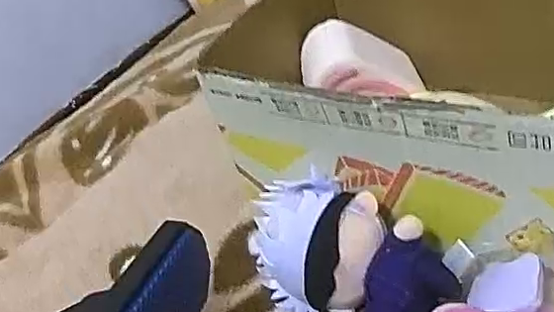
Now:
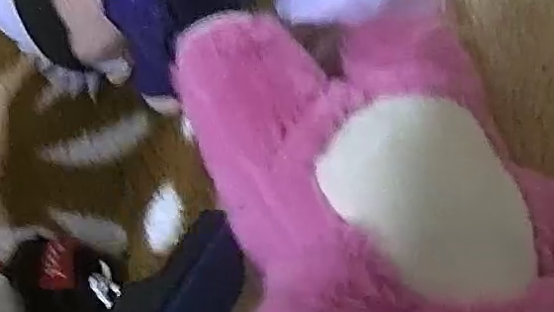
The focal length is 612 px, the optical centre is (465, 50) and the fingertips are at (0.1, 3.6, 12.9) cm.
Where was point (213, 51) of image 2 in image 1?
out of view
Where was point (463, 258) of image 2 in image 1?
out of view
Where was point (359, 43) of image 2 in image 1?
out of view
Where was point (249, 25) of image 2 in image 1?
[471, 309]
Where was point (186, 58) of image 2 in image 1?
out of view
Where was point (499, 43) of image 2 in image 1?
out of view
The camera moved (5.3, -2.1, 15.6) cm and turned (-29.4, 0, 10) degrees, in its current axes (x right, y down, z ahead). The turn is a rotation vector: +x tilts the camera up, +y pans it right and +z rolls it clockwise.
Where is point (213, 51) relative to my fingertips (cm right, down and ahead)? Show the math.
In image 1: out of view, so can't triangulate
Depth ≈ 11.2 cm
Right of the camera ≈ -4.9 cm
Down from the camera ≈ 0.0 cm
From the fingertips = (right, down, depth) - fingertips = (-4.9, 0.0, 11.2) - (0.1, 3.6, 12.9) = (-5.0, -3.6, -1.7) cm
Would closing now pinch that exact spot? no
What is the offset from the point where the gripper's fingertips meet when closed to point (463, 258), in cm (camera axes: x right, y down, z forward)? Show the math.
In image 1: out of view, so can't triangulate
Depth ≈ 9.2 cm
Right of the camera ≈ 0.0 cm
Down from the camera ≈ 3.3 cm
From the fingertips = (right, down, depth) - fingertips = (0.0, 3.3, 9.2) - (0.1, 3.6, 12.9) = (-0.1, -0.3, -3.7) cm
Would closing now pinch that exact spot? maybe
